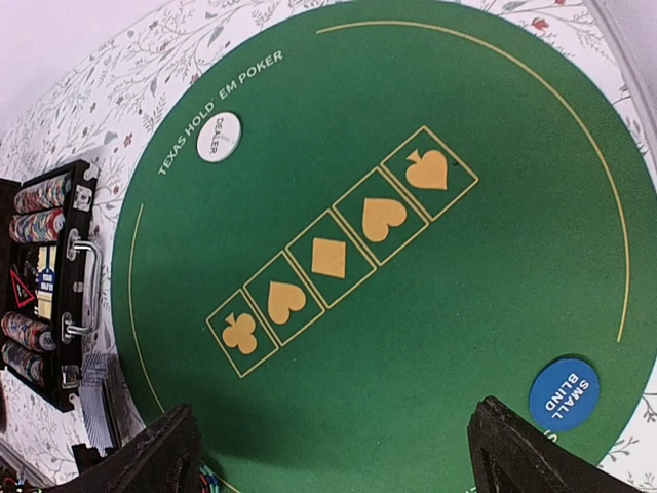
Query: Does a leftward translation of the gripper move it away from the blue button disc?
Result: yes
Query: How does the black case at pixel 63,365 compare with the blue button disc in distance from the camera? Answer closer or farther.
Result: farther
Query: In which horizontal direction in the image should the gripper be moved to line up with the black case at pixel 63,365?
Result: left
